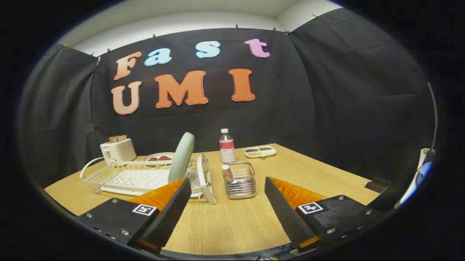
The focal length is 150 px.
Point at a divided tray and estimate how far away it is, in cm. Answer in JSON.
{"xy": [260, 151], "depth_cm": 69.1}
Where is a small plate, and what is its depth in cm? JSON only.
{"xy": [158, 156], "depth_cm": 76.3}
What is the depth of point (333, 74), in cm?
65.3
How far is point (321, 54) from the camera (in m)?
0.69
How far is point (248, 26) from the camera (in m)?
0.87
